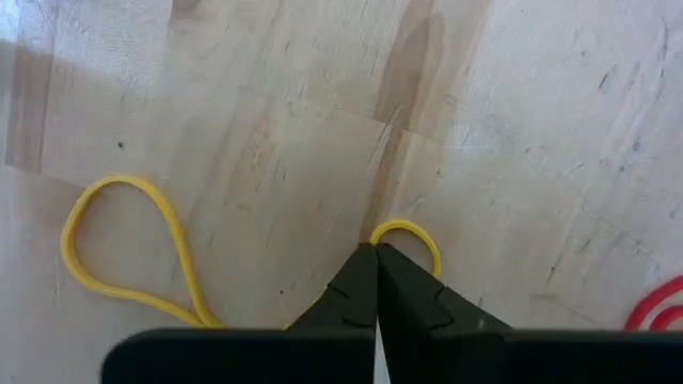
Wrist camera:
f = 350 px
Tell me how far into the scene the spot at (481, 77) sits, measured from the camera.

approx. 93 mm

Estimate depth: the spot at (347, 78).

approx. 94 mm

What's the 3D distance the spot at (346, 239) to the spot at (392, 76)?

approx. 48 mm

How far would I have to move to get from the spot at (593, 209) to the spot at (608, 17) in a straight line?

approx. 51 mm

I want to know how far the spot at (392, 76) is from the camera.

approx. 94 mm

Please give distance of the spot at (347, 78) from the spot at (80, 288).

approx. 106 mm

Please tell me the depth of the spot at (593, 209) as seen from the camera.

approx. 99 mm

